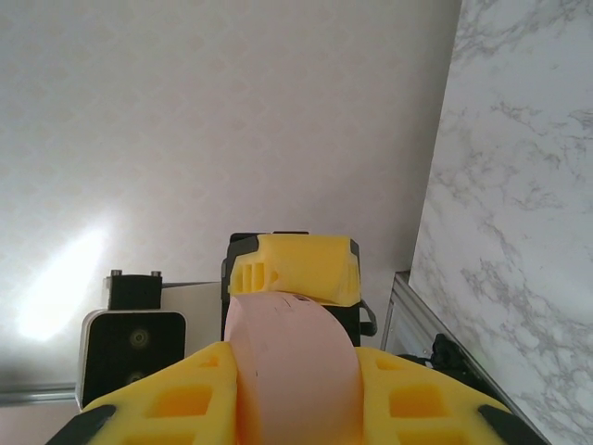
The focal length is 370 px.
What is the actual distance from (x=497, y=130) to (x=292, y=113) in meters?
0.351

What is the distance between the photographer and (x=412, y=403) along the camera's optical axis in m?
0.067

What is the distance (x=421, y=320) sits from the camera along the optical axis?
73.8 centimetres

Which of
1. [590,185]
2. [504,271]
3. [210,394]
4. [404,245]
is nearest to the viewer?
[210,394]

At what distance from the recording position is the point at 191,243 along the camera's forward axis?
737 millimetres

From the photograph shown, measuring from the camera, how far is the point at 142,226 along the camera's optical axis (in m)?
0.708

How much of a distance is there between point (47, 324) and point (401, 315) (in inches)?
29.69

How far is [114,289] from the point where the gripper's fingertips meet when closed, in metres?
0.113

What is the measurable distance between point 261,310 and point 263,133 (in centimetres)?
64.4

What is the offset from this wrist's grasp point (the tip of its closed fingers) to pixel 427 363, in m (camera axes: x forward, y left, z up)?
(0.600, -0.249, -0.228)

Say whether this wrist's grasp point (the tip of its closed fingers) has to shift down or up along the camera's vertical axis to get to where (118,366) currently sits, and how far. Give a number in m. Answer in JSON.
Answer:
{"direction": "down", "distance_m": 0.024}

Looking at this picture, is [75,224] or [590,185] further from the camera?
[75,224]

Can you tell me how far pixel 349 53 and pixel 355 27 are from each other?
0.045 metres

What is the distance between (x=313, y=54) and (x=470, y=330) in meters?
0.550

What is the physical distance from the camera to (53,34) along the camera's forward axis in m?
0.590

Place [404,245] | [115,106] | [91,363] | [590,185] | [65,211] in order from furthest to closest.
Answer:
1. [404,245]
2. [65,211]
3. [115,106]
4. [590,185]
5. [91,363]

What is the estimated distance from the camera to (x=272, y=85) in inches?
26.53

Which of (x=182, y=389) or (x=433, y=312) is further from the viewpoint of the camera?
(x=433, y=312)

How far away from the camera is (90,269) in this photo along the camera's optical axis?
28.29 inches

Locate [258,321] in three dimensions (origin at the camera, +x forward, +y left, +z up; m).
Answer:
(0.082, 0.009, -0.021)

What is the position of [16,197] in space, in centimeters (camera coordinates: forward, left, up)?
(65.7, 50.8, 5.0)

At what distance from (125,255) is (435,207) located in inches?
24.08

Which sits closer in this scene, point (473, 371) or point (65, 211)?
point (473, 371)

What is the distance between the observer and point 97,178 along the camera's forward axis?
66.6 centimetres

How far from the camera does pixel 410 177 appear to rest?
0.779 metres

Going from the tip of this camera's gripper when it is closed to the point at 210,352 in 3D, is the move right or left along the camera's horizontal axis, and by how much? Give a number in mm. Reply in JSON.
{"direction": "left", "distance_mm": 20}

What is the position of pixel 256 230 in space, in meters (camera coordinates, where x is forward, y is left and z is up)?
(0.755, 0.083, -0.010)
